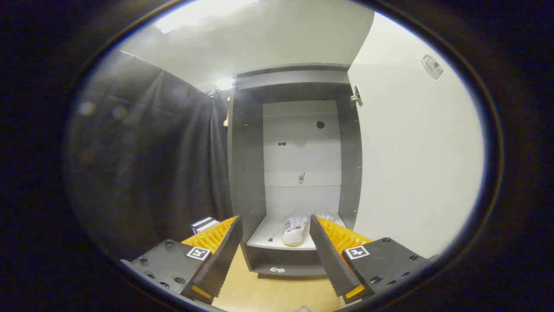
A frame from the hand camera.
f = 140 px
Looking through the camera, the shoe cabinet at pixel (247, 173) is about 460 mm away.
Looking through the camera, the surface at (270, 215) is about 630 mm away.
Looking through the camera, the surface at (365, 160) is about 320 mm away.
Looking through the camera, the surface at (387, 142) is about 211 mm away.
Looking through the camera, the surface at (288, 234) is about 373 mm away.
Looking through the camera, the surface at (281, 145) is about 652 mm away.
